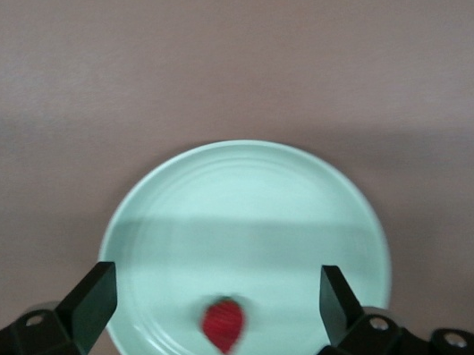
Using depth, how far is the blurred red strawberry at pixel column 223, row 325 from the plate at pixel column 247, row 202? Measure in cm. 8.6 centimetres
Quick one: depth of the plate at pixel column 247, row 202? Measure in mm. 249 millimetres
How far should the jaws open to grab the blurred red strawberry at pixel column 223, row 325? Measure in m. 0.029 metres
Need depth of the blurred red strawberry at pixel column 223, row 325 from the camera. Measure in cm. 23.7 centimetres
